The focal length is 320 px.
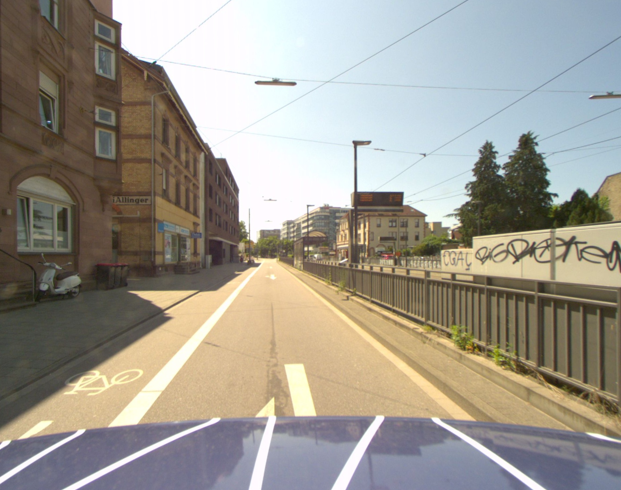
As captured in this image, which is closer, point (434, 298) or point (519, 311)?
point (519, 311)

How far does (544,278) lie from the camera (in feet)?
10.5

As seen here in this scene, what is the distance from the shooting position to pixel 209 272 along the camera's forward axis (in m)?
27.6

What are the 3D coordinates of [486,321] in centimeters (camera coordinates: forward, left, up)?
(394, -199, -90)

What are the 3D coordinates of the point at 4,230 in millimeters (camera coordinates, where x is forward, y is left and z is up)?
(7666, 8295, 396)

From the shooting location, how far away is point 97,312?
26.3 ft

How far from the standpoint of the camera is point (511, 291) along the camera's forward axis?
3.58 meters

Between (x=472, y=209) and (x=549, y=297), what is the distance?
46194 mm

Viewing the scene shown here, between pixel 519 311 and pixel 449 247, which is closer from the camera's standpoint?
pixel 519 311

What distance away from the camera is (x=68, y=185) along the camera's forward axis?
10366mm

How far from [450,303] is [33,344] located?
6998mm

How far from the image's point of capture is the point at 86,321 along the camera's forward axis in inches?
274

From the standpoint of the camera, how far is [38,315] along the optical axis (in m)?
7.11

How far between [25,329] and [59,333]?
841mm

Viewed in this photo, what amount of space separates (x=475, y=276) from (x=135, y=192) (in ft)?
66.5

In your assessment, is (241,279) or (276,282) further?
(241,279)

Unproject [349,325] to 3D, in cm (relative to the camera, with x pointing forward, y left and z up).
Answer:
(725, -81, -182)

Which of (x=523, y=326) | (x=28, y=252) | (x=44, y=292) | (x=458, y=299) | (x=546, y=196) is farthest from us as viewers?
(x=546, y=196)

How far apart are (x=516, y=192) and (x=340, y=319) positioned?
1726 inches

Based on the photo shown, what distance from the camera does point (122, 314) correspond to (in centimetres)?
804

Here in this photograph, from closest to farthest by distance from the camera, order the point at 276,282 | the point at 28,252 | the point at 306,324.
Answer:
the point at 306,324, the point at 28,252, the point at 276,282

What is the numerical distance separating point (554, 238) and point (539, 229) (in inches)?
70.9

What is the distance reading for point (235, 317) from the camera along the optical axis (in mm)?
8251
